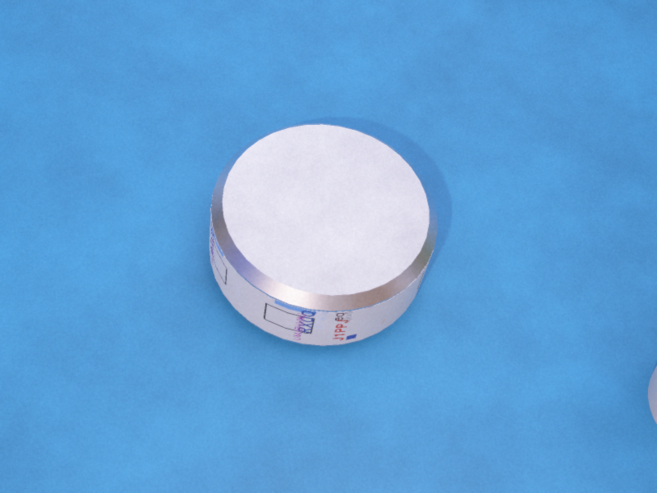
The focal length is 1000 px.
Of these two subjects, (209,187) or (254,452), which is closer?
(254,452)

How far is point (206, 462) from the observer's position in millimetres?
348

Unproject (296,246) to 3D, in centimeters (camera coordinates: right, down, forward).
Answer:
(-1.2, 0.0, 35.9)

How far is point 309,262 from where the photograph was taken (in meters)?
0.356

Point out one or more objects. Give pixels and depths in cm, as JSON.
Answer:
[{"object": "can", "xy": [320, 233], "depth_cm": 36.4}]

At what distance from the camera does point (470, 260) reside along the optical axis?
40.8 cm

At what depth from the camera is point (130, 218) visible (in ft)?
1.309

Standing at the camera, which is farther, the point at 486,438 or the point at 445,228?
the point at 445,228

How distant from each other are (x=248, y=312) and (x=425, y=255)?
0.225 feet

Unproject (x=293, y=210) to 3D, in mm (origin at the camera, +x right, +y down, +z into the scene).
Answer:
(-13, -13, 368)

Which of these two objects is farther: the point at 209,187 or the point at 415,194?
the point at 209,187

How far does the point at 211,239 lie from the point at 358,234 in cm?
5.5

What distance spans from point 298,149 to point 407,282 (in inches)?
2.68

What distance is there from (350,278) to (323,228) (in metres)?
0.023

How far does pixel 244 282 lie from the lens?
0.357 m

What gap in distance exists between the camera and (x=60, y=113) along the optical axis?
0.423 m

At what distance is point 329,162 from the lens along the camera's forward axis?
15.04 inches

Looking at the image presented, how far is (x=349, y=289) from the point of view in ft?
1.155
